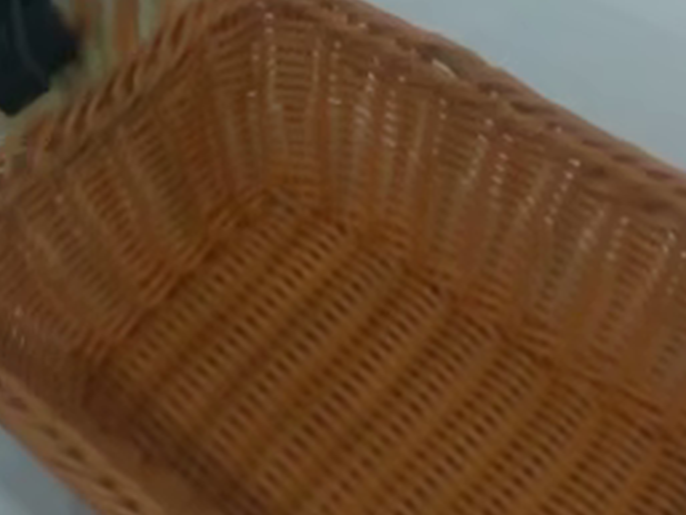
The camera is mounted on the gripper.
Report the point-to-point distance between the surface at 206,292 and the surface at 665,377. Roughly 168 millimeters.
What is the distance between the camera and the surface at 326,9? 580 millimeters from the camera.
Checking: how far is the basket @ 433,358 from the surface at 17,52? Estimated: 188 millimeters.
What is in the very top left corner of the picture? It is a blurry, dark, nearly black object that is cut off by the edge of the photo.
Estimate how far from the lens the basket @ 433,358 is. Close to 583 millimeters.
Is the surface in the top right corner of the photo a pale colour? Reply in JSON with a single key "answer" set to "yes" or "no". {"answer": "yes"}
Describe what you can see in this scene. A brown woven wicker basket with a braided rim fills most of the view, and nothing can be seen inside the part that is visible. It sits against a plain pale grey surface. A blurry dark object and some tan and yellowish shapes are in the top left corner.
